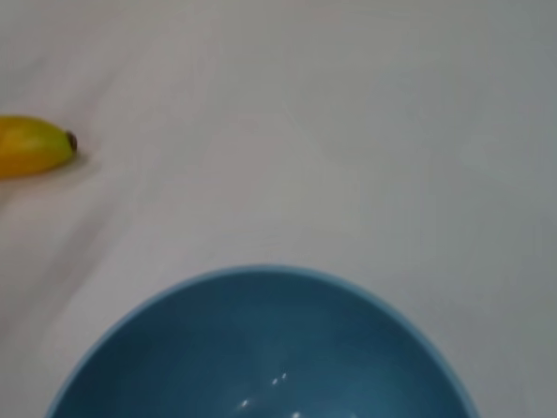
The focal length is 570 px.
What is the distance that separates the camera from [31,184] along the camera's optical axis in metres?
0.37

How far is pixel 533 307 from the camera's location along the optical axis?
256mm

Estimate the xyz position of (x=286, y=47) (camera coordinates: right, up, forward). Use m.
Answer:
(0.005, 0.109, 0.383)

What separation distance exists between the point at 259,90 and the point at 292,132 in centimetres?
4.5

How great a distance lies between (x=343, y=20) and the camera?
1.259 feet

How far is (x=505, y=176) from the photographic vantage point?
29.4cm

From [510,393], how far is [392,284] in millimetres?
69

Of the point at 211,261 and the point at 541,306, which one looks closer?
the point at 541,306

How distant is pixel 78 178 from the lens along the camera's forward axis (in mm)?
363

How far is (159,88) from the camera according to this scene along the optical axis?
39.1 cm

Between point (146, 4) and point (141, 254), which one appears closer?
point (141, 254)

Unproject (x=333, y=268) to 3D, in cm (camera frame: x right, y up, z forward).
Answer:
(2.8, -3.0, 28.9)

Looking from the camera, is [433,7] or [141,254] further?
[433,7]

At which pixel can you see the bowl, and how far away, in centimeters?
(263, 361), 24.7 centimeters

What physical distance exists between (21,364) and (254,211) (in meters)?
0.15

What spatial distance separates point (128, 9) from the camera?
0.45 metres

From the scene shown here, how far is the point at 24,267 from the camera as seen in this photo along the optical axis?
33.6cm

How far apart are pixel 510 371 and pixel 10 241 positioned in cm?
28.5
